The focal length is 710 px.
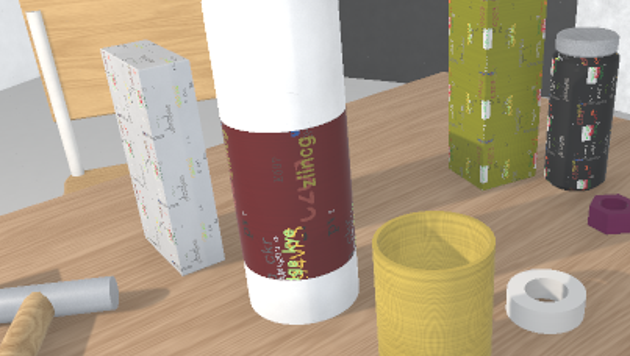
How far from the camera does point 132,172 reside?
644mm

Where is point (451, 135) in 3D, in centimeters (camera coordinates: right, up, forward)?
(14.4, 4.5, 74.0)

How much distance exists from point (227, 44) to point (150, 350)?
0.752 feet

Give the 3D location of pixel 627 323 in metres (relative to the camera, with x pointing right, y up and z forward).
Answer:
(0.229, -0.106, 0.492)

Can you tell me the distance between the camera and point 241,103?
1.532 feet

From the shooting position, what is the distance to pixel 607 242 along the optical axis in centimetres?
59.5

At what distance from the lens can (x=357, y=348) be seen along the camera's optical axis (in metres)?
0.499

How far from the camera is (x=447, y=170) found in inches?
29.83

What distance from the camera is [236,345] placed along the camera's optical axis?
0.517 metres

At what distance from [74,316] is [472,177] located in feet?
1.298

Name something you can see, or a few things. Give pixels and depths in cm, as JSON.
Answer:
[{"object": "mug", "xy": [435, 306], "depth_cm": 39.9}]

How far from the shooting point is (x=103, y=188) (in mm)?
793

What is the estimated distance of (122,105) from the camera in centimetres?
60.1

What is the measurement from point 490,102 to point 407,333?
0.324 metres
